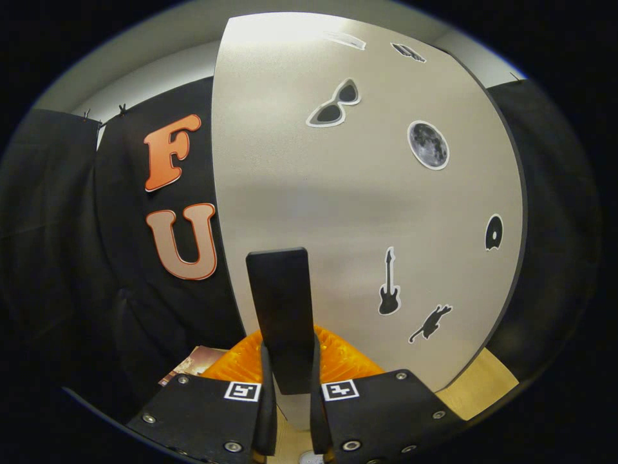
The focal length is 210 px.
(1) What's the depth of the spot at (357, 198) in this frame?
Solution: Around 13.5 centimeters.
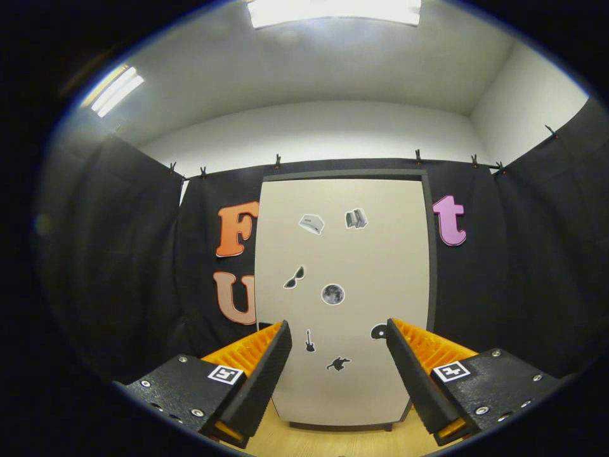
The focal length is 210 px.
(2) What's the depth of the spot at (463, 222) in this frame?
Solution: Around 74.1 centimeters.
